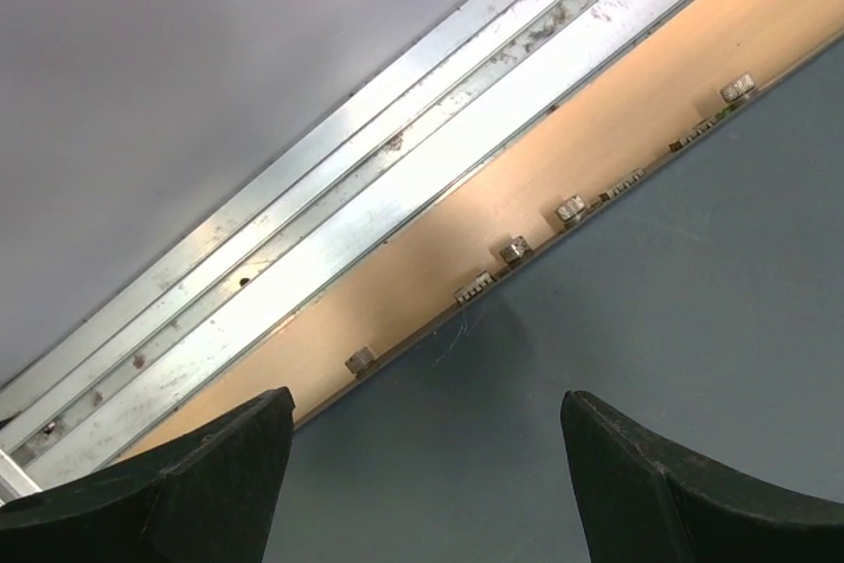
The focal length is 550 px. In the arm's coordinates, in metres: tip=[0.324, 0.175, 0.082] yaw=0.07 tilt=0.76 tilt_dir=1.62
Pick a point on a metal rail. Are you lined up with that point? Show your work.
Metal rail: at (346, 209)
Going straight down, the gripper lands at: (429, 381)
Offset right in the image ~ -0.036 m
Offset up in the image ~ 0.062 m
Image right, in the arm's axes = (cos(yaw), sin(yaw)) = (cos(0.07), sin(0.07)) = (0.998, 0.070)
Image up, in the arm's axes = (-sin(yaw), cos(yaw)) = (-0.070, 0.998)
Move = offset right * image right + offset up * image up = -0.036 * (0.998, 0.070) + 0.062 * (-0.070, 0.998) = (-0.040, 0.059) m
Goal = tip + move = (0.324, 0.175) + (-0.040, 0.059) = (0.284, 0.234) m
Length of the move = sqrt((-0.040)**2 + 0.059**2) = 0.071 m
Lined up (within 0.02 m)? 0.071 >= 0.02, so no
